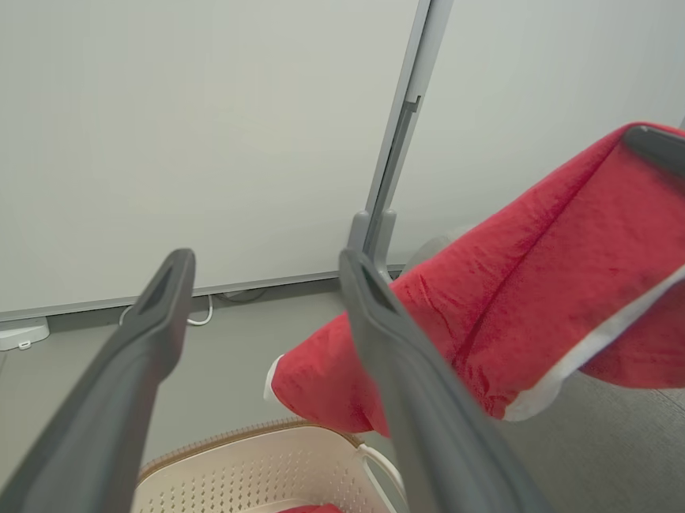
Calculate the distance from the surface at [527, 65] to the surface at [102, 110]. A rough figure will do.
The distance is about 0.88 metres.

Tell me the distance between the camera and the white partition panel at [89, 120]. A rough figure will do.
The white partition panel at [89, 120] sits about 0.52 metres away.

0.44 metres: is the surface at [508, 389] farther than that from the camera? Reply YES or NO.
NO

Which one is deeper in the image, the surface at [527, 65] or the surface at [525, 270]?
The surface at [527, 65] is farther.

